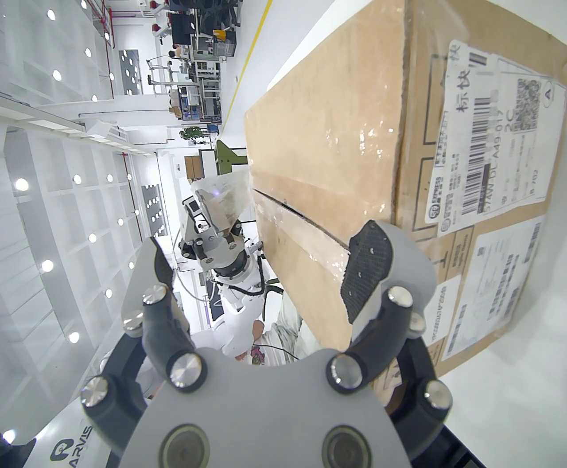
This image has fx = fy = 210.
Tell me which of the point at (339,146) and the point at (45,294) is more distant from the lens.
point at (45,294)
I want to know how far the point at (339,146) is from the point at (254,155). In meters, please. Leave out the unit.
0.20
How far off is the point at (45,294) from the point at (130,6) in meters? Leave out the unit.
7.03
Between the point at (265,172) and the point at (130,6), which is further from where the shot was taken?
point at (130,6)
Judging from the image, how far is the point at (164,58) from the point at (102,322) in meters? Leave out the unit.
6.76
